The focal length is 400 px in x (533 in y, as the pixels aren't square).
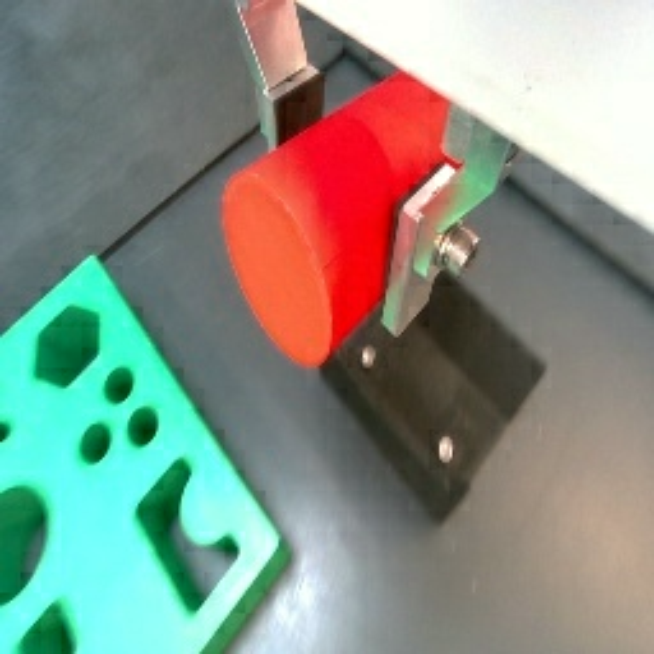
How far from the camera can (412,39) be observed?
78 mm

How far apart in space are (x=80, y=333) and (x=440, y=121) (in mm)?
301

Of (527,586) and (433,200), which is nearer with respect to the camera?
(433,200)

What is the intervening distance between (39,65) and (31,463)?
25.1 centimetres

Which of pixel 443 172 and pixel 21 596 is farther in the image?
pixel 21 596

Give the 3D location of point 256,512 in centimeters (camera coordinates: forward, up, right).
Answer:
(23.6, -8.1, -3.7)

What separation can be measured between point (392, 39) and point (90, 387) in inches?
10.64

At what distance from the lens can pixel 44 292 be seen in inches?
14.05

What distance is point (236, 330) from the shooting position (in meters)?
0.340

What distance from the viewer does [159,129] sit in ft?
1.249

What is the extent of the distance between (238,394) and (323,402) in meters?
0.068

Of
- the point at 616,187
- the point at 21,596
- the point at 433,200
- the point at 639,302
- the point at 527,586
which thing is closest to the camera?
the point at 616,187

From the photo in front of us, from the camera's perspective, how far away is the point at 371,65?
1.442 ft

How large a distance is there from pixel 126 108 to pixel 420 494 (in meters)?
0.355

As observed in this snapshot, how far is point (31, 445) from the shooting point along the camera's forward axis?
26.2cm

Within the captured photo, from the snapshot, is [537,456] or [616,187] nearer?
[616,187]

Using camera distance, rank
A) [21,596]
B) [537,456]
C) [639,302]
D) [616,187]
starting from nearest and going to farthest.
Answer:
[616,187] → [21,596] → [537,456] → [639,302]

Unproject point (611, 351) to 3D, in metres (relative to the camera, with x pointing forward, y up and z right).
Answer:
(0.306, -0.012, 0.226)

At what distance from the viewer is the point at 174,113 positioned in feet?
1.263

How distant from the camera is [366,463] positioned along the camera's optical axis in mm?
291

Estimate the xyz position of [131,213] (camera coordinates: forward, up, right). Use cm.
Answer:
(38.0, 8.4, -17.9)

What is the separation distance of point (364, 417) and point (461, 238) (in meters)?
0.183

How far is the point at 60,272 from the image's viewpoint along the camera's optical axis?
1.182 feet
